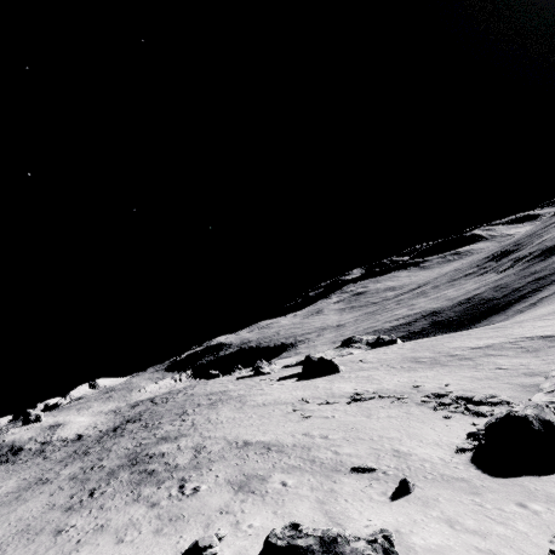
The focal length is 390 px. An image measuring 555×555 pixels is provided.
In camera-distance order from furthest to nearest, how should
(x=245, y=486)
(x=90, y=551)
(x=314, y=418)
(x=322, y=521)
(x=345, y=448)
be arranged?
1. (x=314, y=418)
2. (x=345, y=448)
3. (x=245, y=486)
4. (x=90, y=551)
5. (x=322, y=521)

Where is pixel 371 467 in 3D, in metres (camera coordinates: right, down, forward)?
(3.94, 8.09, 16.01)

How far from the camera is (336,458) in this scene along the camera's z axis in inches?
713

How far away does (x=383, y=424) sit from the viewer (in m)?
23.5

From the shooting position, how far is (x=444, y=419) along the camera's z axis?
78.3ft

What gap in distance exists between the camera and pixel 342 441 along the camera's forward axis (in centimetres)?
2085

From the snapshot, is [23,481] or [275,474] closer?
[275,474]

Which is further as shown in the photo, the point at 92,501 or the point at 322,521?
the point at 92,501

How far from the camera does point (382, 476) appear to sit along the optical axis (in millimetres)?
15163

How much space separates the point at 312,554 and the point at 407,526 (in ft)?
12.9

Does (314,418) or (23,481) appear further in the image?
(23,481)

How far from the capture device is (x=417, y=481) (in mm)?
14341

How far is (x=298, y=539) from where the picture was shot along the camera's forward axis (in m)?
8.85

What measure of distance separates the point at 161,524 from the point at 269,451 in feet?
25.9

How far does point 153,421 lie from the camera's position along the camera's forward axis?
140 feet

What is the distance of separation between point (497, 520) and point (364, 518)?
3.84 m

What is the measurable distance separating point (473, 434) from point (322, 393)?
18020 millimetres

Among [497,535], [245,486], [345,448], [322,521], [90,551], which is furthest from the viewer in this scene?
[345,448]

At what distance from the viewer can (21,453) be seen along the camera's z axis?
2146 inches

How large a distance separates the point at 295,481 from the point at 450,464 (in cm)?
659

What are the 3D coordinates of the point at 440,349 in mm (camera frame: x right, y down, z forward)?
(21533, 9922, 51291)

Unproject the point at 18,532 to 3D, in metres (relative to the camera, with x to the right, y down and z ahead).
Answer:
(-13.20, 13.13, 18.94)

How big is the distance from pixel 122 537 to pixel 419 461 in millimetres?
12410
